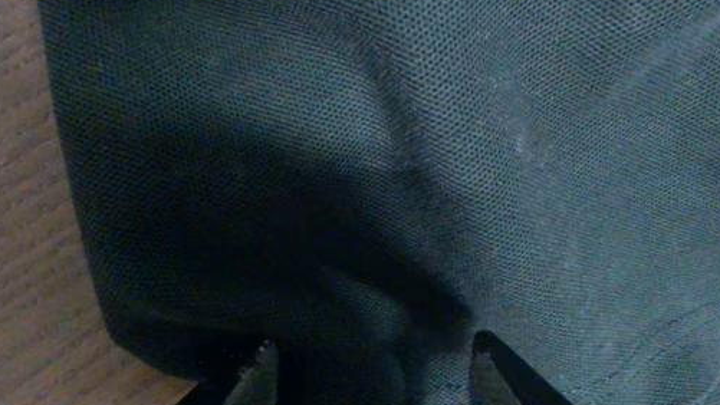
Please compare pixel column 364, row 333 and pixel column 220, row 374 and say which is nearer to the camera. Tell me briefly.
Pixel column 220, row 374.
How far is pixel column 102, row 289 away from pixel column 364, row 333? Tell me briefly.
About 0.05 m.
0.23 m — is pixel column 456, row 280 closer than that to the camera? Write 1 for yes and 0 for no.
1
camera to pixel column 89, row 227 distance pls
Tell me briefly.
About 0.08 m.
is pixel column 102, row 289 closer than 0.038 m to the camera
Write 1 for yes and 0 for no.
0
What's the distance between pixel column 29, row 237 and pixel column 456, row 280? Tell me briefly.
Around 0.08 m.
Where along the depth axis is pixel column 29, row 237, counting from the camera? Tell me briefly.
Pixel column 29, row 237 sits about 0.09 m away.
